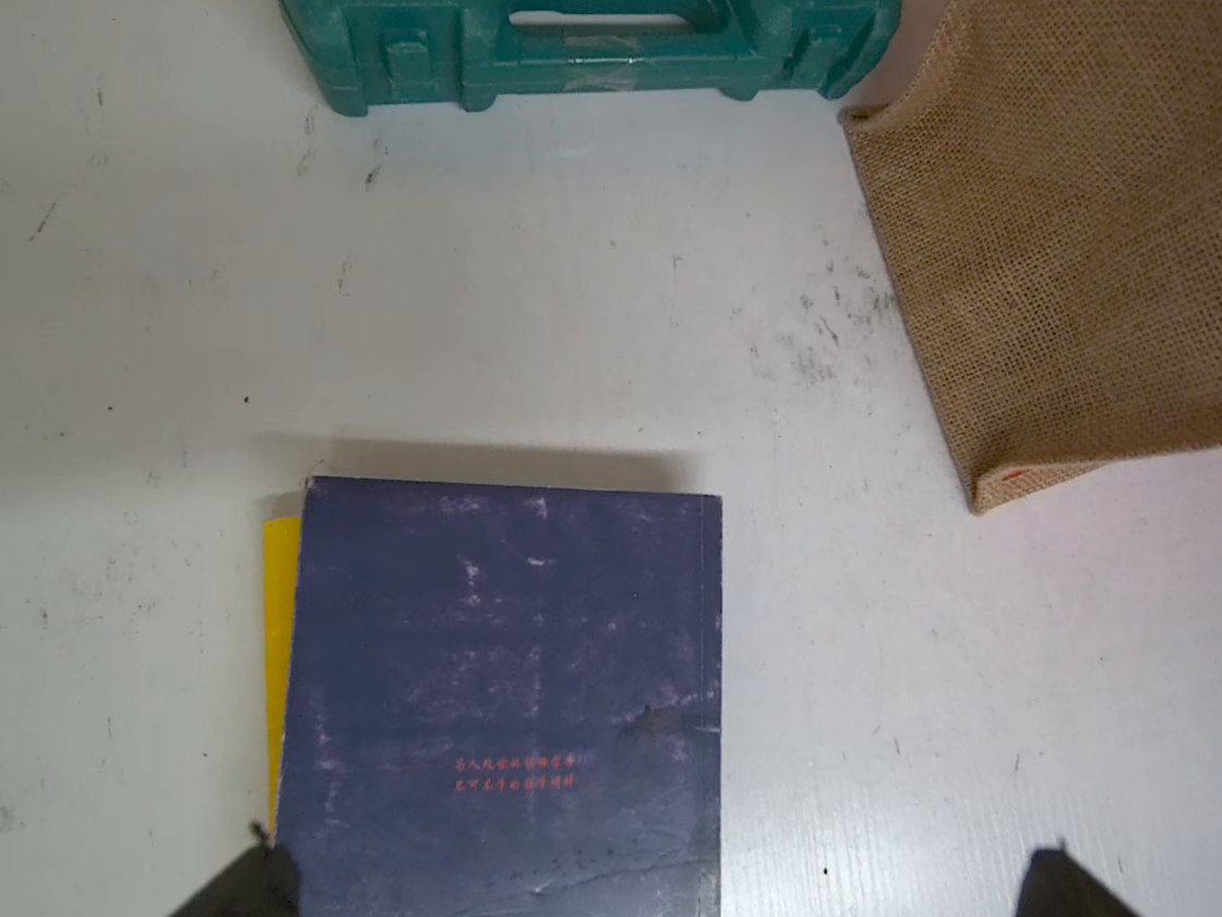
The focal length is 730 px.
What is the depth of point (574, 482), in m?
0.291
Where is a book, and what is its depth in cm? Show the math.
Position in the image: (499, 779)
Edges: (277, 803), (719, 812)
Apparent size = sqrt((719 - 277)^2 + (812 - 803)^2) = 442 px
True size: about 14.3 cm
Depth = focal length * true size / apparent size = 730 * 14.3 / 442 = 23.6 cm
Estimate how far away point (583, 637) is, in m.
0.253
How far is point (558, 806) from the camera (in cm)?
24.3
